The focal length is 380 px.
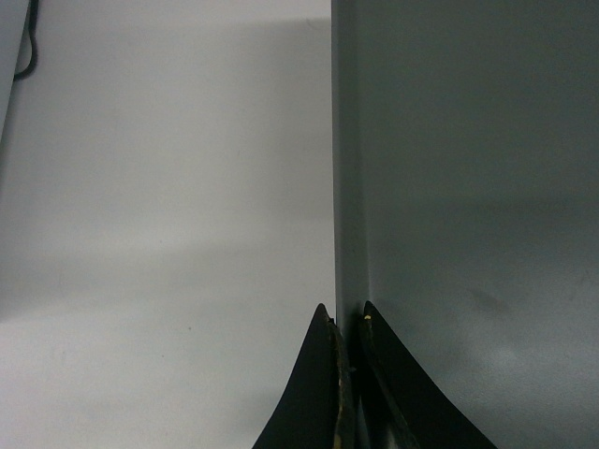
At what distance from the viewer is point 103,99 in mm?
263

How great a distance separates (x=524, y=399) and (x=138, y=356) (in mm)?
184

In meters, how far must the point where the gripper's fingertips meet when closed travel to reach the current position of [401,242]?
0.030

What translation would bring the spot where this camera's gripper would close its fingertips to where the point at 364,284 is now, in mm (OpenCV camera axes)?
(8, -7, 10)

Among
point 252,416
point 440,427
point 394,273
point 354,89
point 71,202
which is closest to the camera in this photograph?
point 440,427

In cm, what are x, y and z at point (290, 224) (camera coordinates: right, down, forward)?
(-1.1, -0.5, 22.9)

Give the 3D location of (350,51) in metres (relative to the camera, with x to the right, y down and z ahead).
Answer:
(0.016, -0.068, 0.141)

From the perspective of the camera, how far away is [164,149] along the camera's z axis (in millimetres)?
249

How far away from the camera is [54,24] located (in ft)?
0.928

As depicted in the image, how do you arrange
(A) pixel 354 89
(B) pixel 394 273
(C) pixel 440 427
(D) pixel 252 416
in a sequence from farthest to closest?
(D) pixel 252 416 → (A) pixel 354 89 → (B) pixel 394 273 → (C) pixel 440 427

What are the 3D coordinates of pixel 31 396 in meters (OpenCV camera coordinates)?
(-0.147, 0.087, 0.197)

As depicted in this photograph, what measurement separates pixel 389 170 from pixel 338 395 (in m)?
0.075

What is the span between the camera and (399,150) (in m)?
0.124

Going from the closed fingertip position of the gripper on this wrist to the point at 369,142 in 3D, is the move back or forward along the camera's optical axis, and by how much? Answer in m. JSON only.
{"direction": "forward", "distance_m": 0.027}

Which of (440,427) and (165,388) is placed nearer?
(440,427)

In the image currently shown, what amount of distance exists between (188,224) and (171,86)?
10.8 centimetres

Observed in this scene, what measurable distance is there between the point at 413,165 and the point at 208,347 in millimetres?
148

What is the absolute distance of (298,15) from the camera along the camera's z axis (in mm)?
285

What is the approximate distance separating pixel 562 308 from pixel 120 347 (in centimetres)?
20.6

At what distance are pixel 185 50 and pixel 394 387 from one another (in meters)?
0.283

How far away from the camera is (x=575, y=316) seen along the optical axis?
104mm

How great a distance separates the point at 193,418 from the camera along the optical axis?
192 mm

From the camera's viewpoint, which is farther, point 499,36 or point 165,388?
point 165,388

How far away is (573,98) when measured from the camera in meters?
0.127

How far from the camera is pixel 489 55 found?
134 millimetres

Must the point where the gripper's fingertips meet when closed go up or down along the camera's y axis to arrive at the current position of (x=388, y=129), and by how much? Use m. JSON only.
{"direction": "up", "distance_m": 0.057}

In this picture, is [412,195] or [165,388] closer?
[412,195]
